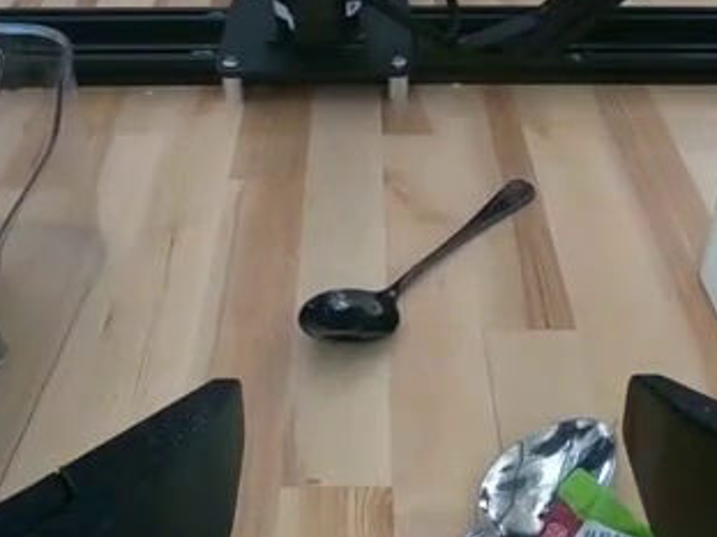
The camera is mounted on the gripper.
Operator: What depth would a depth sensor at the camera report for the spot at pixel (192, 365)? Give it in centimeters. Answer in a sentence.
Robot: It's about 33.3 centimetres away.
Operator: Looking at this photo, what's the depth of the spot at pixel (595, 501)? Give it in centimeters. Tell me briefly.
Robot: Roughly 26.2 centimetres.
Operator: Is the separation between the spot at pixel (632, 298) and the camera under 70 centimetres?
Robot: yes
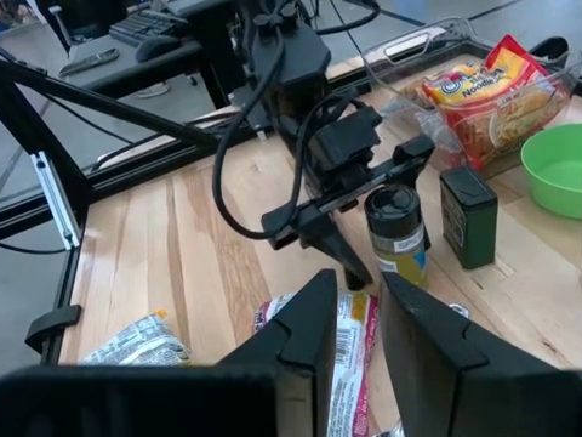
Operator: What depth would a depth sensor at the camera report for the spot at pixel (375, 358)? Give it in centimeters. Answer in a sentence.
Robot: It's about 32.5 centimetres away.
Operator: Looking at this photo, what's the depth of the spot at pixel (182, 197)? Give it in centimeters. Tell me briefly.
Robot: Roughly 61.2 centimetres.
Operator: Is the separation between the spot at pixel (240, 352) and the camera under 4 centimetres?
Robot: no
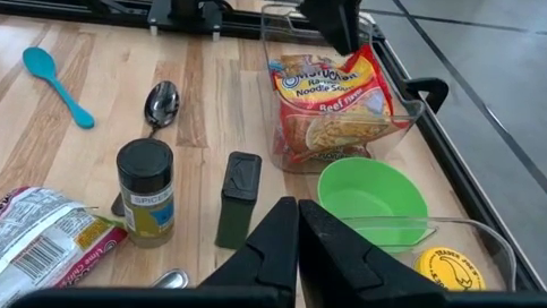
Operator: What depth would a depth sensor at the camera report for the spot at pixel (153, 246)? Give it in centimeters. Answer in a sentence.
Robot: It's about 35.0 centimetres away.
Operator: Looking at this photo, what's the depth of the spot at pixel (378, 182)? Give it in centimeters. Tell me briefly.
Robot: Roughly 43.5 centimetres.
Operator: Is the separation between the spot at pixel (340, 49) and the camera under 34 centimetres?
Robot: no
